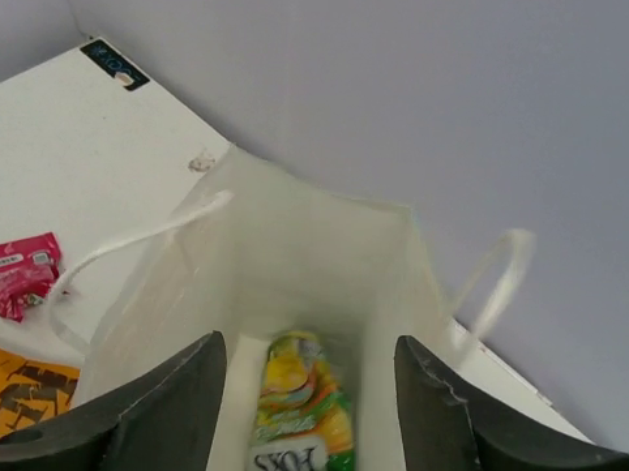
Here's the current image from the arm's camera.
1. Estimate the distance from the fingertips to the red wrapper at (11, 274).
Distance is 44.2 cm.
